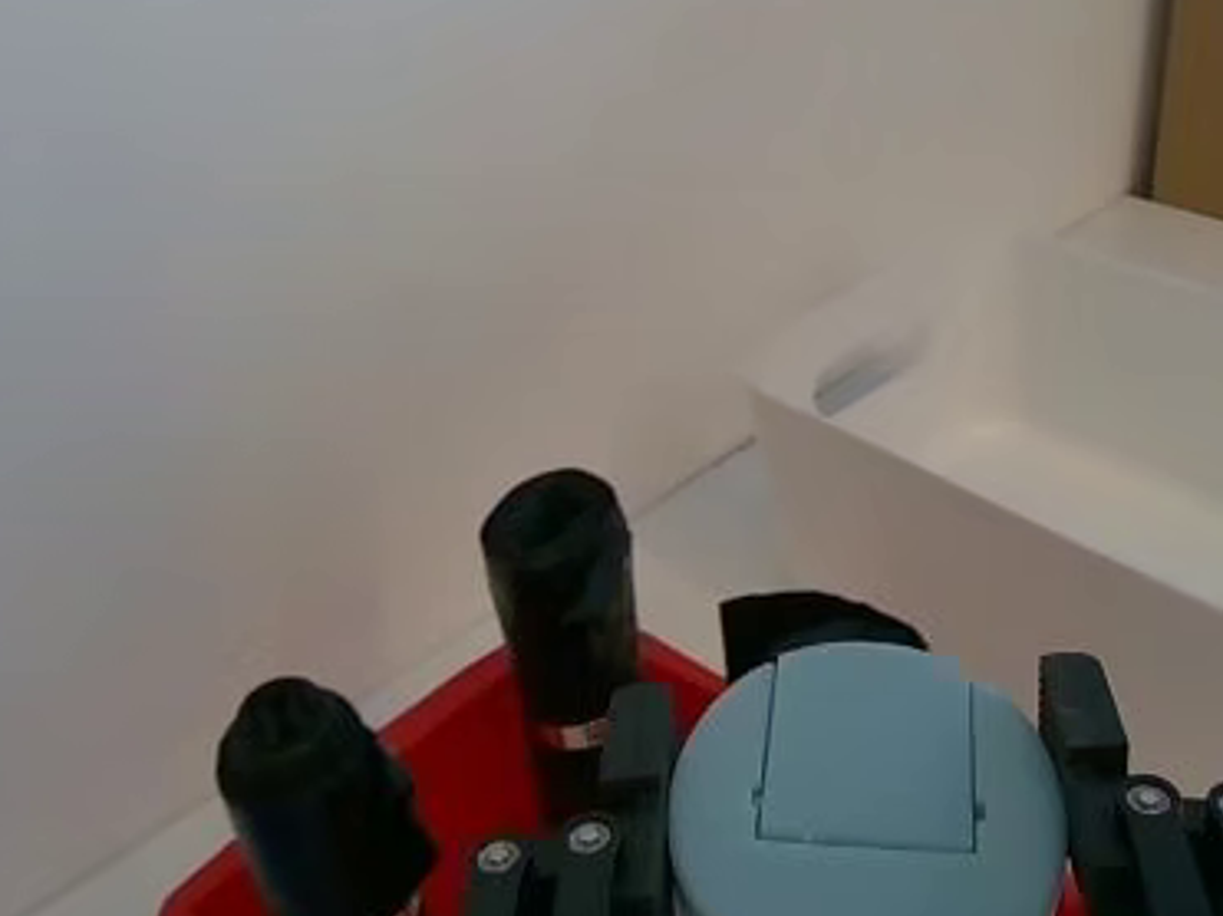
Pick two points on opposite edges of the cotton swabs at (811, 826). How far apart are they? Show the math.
Actual span: about 4.8 cm
Endpoints: (669, 839), (1060, 804)
Span in pixels = sqrt((1060 - 669)^2 + (839 - 804)^2) = 393 px
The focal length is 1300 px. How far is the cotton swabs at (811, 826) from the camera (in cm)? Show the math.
Distance from the camera = focal length * actual span / span in pixels = 1300 * 4.8 / 393 = 15.9 cm
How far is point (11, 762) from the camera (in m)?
0.44
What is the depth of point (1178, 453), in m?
0.63
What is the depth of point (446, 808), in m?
0.46
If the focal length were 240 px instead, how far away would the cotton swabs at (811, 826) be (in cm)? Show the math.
Distance from the camera = focal length * actual span / span in pixels = 240 * 4.8 / 393 = 2.9 cm
